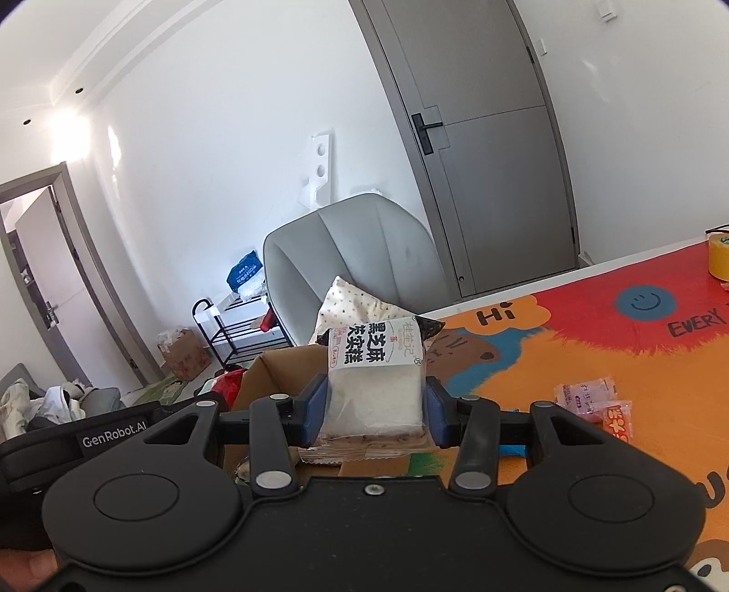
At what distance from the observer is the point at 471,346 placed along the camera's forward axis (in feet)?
1.356

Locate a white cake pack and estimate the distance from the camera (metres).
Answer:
(376, 383), 0.130 metres

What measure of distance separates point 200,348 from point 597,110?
2850mm

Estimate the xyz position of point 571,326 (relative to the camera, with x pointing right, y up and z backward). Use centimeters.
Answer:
(24.2, -3.2, -37.0)

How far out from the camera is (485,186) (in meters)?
1.715

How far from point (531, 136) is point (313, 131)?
1194 millimetres

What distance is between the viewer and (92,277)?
77.65 inches

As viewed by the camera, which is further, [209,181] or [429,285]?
[209,181]

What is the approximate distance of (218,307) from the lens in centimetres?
196.3

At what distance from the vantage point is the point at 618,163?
103.9 centimetres

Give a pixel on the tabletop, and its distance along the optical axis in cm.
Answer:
(592, 337), 33.5 cm

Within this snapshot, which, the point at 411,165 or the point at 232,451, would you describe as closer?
the point at 232,451

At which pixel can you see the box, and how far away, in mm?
(274, 369), 353 mm

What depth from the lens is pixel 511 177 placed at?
167.5 centimetres

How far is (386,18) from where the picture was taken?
1343mm

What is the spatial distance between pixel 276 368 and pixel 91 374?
131.15 inches

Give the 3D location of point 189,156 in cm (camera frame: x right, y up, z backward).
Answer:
(-117.5, 91.6, -178.8)

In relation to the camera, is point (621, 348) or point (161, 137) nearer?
point (621, 348)

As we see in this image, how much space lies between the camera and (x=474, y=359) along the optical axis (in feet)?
1.280

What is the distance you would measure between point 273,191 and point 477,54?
138.5 centimetres
